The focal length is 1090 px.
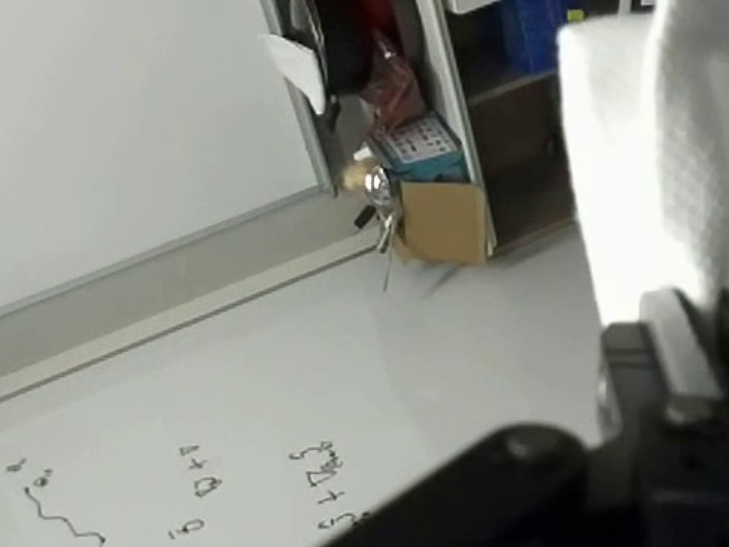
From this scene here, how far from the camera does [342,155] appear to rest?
2.532 meters

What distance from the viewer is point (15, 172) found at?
256.0cm

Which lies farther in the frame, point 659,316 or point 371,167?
point 371,167

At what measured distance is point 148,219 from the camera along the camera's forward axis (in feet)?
8.832

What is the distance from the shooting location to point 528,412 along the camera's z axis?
78.17 inches

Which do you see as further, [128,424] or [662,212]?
[128,424]

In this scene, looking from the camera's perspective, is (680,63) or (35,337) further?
(35,337)

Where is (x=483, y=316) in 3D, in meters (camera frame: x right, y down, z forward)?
(0.250, 0.090, 2.262)

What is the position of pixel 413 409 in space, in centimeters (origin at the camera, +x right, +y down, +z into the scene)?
(9.7, 25.9, 210.1)

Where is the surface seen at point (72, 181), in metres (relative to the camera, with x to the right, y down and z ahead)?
(-0.661, -0.214, 2.606)

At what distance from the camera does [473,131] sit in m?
2.269

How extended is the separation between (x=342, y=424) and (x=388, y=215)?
0.484 metres

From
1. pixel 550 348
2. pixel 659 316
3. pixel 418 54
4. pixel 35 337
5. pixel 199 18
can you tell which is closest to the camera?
pixel 659 316

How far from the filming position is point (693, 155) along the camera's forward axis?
6.33 inches

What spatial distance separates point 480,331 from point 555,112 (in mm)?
518

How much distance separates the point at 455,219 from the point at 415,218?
9.1 centimetres

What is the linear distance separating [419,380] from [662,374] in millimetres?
2030

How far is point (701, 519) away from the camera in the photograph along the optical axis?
9.9 cm

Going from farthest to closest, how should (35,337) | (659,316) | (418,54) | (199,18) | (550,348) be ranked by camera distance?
(35,337) > (199,18) > (418,54) > (550,348) > (659,316)

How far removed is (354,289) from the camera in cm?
250.2

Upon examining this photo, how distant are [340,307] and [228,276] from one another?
0.442 m

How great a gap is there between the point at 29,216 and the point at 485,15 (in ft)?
3.815

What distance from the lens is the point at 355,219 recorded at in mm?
2687
